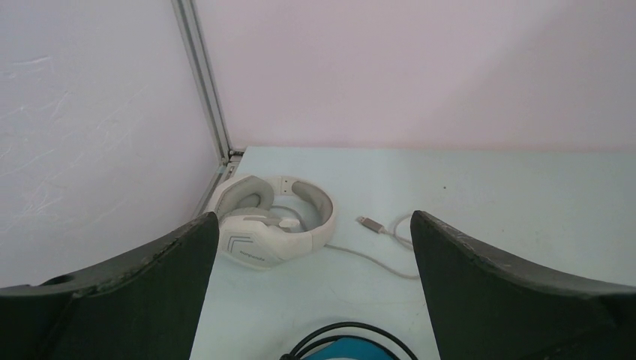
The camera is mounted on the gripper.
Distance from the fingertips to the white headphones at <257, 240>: 33.5 centimeters.
